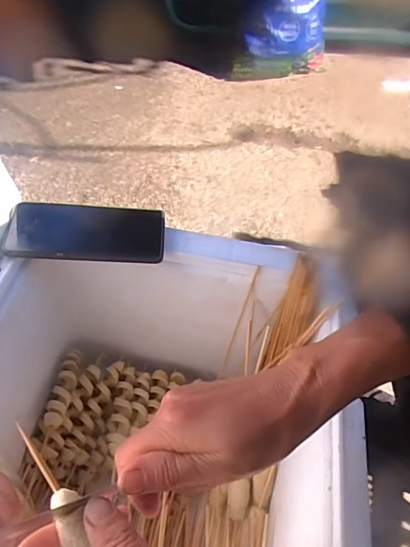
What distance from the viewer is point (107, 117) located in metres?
1.525

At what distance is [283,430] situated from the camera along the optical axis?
9.88 inches

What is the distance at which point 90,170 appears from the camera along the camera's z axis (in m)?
1.356

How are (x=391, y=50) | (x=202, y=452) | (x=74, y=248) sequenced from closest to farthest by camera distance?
(x=202, y=452), (x=74, y=248), (x=391, y=50)

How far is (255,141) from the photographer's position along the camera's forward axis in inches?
57.64

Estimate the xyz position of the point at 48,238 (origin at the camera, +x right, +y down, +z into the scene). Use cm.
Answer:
(-16.1, -3.6, 45.2)

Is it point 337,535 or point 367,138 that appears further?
point 367,138

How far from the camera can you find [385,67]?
1.733 meters

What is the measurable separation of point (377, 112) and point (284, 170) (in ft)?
1.527

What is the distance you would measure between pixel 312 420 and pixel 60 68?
68.05 inches

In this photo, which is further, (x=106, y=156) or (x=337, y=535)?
(x=106, y=156)

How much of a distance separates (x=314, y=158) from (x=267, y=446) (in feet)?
4.254

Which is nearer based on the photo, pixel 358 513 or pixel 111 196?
pixel 358 513

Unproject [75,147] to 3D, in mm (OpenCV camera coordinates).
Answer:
(-418, -408, 1433)

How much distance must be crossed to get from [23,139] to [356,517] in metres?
1.516

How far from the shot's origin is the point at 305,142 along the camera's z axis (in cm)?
144.7

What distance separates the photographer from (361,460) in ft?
1.132

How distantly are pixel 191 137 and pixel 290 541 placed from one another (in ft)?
4.189

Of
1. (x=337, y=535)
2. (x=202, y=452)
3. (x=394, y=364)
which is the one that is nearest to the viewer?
(x=202, y=452)

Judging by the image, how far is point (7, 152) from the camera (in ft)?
4.887

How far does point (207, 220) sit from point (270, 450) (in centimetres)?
102.2

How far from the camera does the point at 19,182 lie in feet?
4.534

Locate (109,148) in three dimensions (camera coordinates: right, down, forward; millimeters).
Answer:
(-310, -404, 1436)
